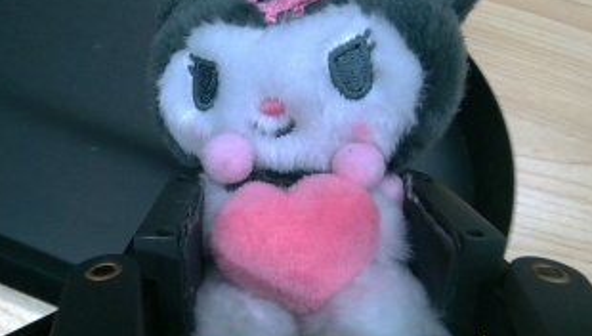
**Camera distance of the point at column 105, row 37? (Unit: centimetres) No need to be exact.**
19cm

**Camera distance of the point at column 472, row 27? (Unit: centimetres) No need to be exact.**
20cm

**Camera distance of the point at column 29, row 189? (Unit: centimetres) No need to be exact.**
17cm

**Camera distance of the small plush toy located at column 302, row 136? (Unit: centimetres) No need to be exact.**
8cm

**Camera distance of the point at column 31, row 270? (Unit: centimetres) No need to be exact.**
16cm

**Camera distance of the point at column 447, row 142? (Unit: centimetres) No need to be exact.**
18cm

